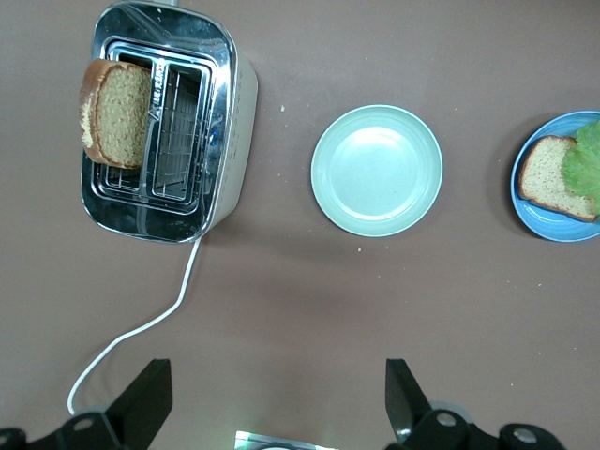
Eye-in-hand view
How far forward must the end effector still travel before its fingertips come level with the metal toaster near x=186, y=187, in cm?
24.8 cm

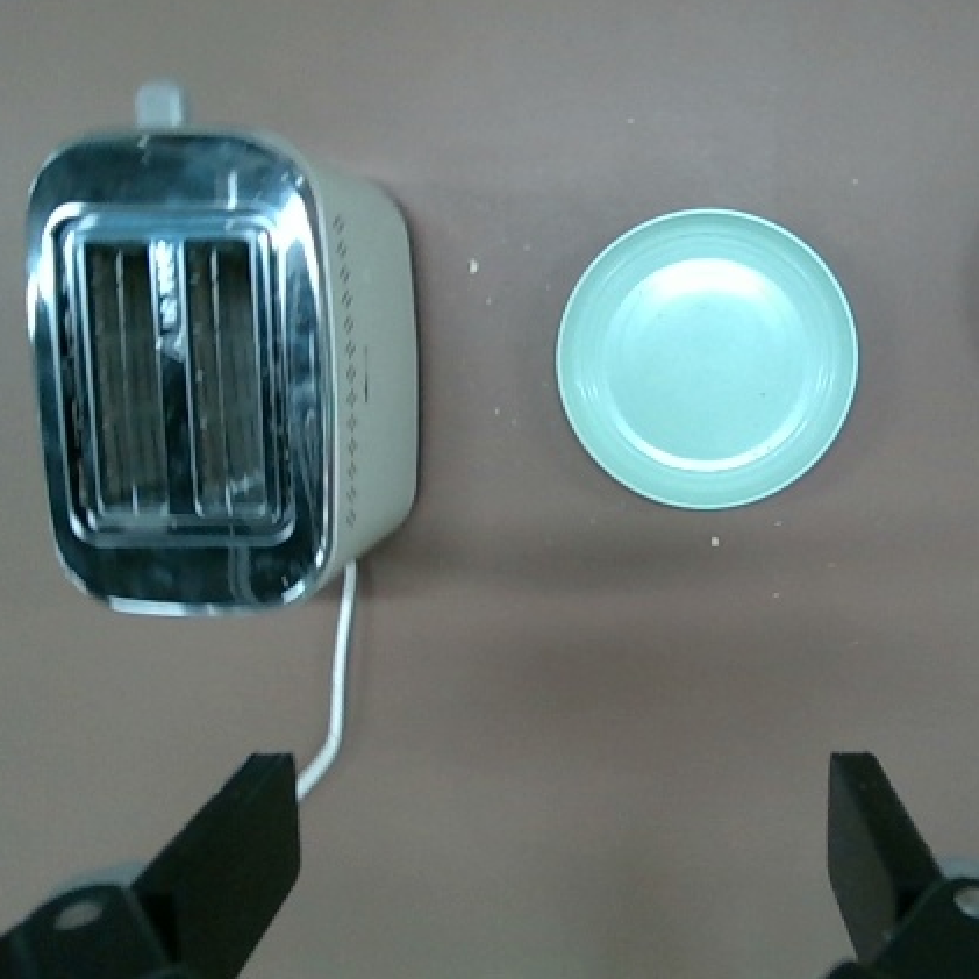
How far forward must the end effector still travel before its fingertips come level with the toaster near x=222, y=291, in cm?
33.5 cm

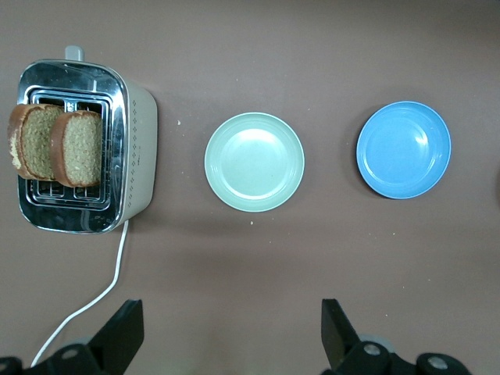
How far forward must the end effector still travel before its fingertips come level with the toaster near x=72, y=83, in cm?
27.3 cm

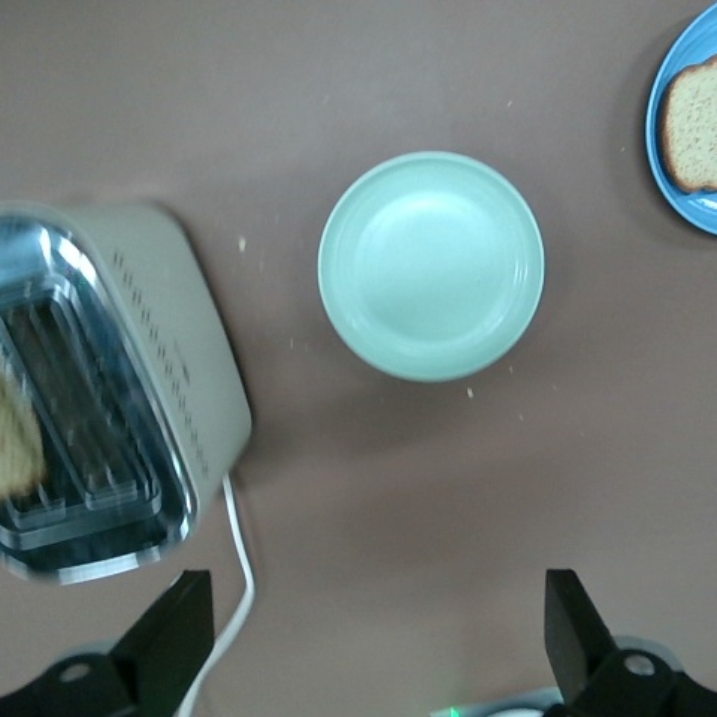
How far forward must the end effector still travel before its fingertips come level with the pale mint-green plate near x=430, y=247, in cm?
37.2 cm

